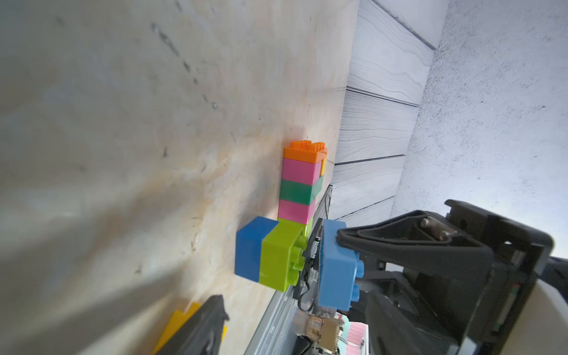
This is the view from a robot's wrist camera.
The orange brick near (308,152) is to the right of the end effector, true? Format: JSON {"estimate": true}
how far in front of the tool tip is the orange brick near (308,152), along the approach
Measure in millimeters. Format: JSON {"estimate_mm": 108}
